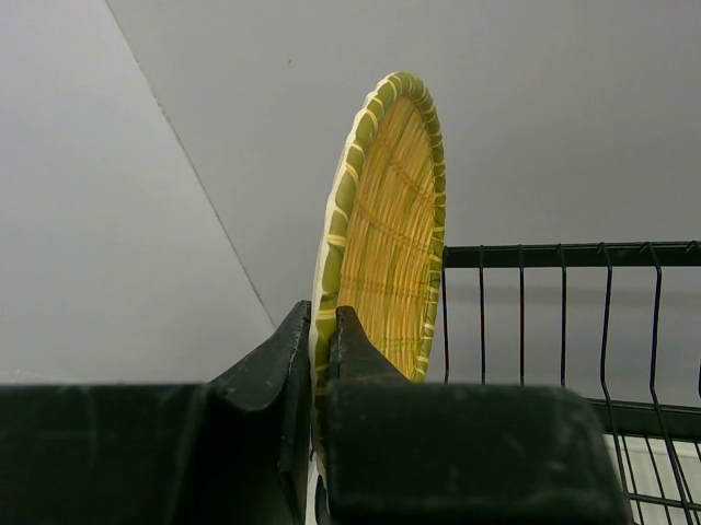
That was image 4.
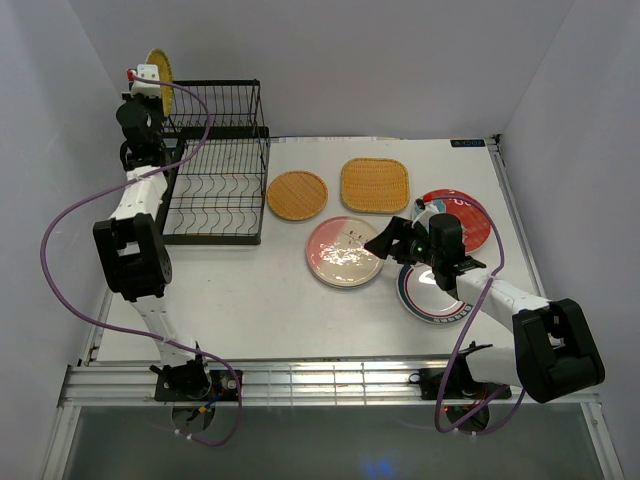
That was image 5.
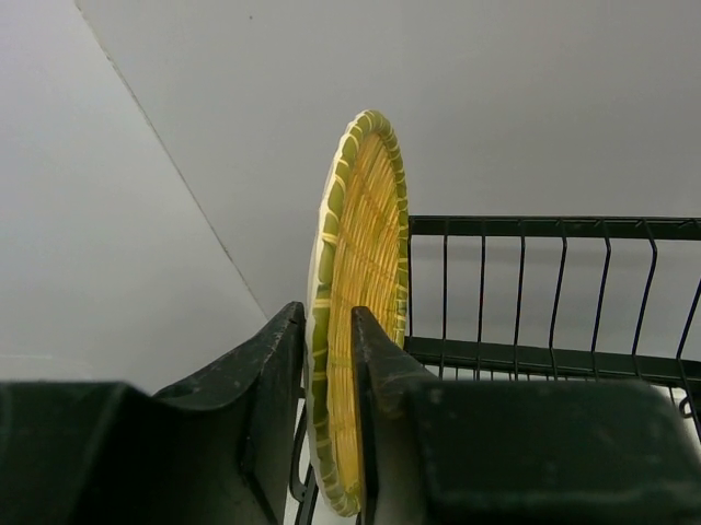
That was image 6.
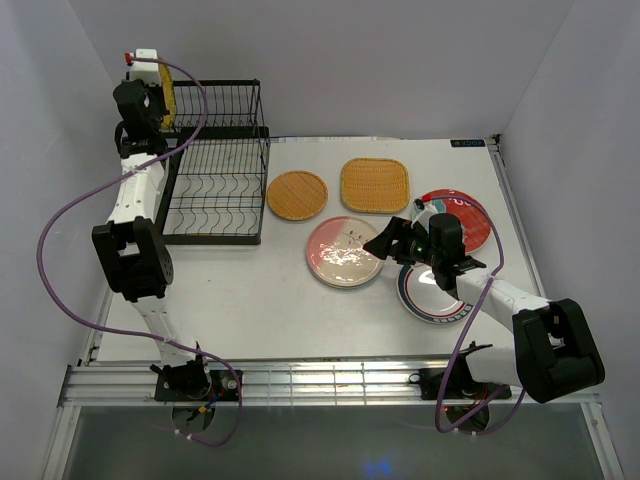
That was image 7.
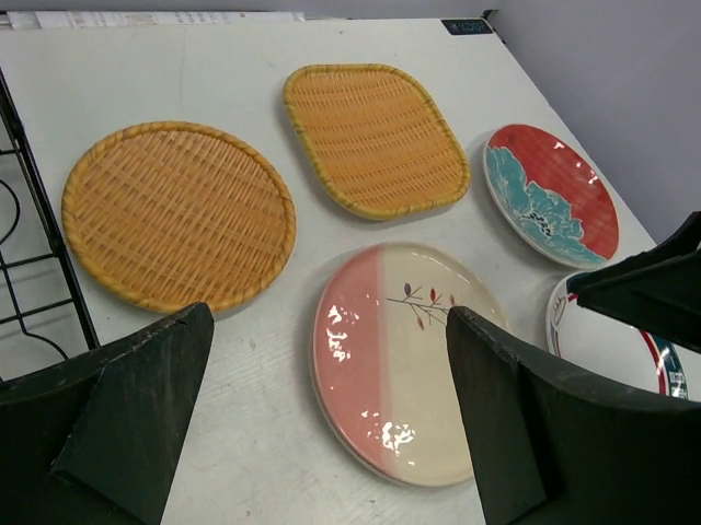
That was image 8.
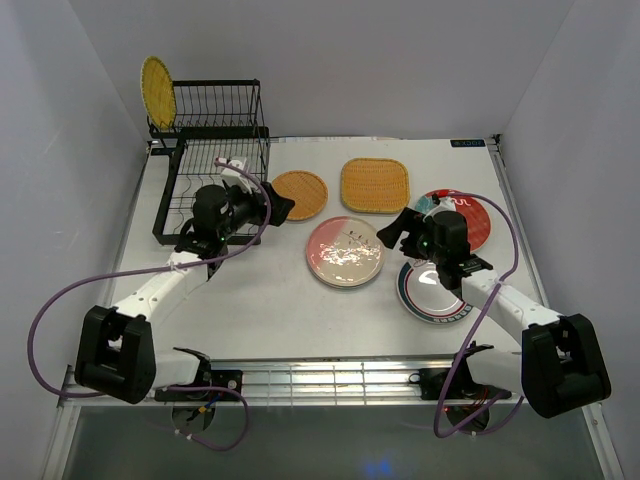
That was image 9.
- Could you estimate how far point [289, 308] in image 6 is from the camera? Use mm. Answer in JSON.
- {"result_mm": 140}
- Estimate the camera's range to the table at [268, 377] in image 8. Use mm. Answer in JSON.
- {"result_mm": 337}
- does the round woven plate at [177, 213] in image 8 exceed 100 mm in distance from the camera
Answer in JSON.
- {"result": true}
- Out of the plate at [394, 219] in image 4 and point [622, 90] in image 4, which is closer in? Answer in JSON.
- {"result": "plate at [394, 219] in image 4"}
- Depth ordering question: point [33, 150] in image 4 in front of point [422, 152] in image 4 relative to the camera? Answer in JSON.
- {"result": false}
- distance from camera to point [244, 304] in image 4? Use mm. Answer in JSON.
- {"result_mm": 406}
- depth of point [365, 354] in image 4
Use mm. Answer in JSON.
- {"result_mm": 97}
